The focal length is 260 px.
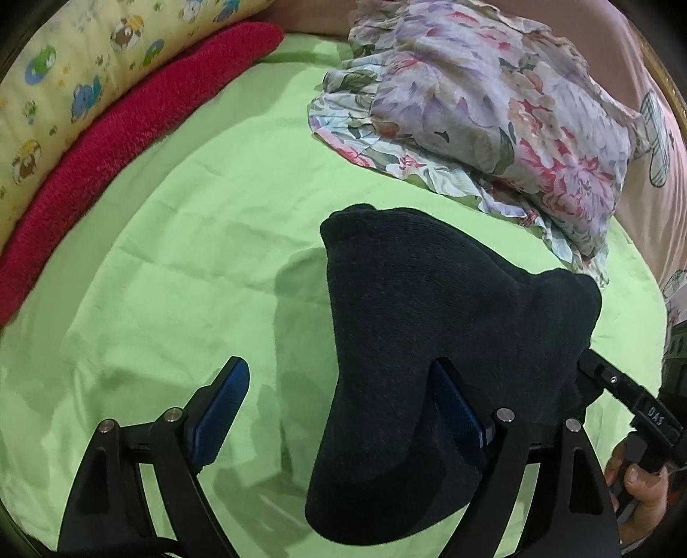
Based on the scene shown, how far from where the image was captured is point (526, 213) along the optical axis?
0.742 feet

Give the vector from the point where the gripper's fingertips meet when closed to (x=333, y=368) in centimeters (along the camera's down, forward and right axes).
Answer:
(1.2, 1.8, -0.2)

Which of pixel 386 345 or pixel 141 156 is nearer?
pixel 386 345

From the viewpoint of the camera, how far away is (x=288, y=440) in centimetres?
12.8

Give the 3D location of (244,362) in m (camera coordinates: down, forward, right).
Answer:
(0.033, 0.109, -0.041)

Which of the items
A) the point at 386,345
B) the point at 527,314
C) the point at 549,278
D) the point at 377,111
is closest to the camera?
the point at 386,345

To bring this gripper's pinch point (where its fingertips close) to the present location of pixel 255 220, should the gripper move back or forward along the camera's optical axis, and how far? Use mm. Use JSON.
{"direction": "forward", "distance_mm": 38}

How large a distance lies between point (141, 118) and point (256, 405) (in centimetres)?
24.1

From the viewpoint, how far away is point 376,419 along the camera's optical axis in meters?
0.086

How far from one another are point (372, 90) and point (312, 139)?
8.7cm

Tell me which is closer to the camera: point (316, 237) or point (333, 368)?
point (333, 368)

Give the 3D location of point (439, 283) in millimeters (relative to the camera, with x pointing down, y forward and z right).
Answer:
(-2, 98, 40)

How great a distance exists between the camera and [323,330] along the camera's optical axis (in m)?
0.155

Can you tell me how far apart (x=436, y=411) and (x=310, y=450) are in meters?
0.078

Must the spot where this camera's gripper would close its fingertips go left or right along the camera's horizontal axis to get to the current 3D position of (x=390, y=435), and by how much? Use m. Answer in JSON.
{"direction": "right", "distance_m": 0.020}

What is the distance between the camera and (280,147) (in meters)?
0.195

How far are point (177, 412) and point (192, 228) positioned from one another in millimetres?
127

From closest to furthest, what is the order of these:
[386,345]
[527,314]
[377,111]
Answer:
[386,345] < [527,314] < [377,111]

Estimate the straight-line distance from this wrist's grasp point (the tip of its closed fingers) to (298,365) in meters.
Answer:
0.028

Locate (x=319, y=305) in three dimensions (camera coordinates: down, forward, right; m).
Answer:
(0.010, 0.160, -0.011)

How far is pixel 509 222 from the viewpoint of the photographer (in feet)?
0.746

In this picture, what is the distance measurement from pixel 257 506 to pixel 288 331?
110 millimetres

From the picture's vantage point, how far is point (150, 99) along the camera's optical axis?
0.142 meters

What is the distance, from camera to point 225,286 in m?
0.151

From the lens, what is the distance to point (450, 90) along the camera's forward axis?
6.95 inches

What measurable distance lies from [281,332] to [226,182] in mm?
117

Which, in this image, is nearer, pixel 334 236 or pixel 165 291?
pixel 334 236
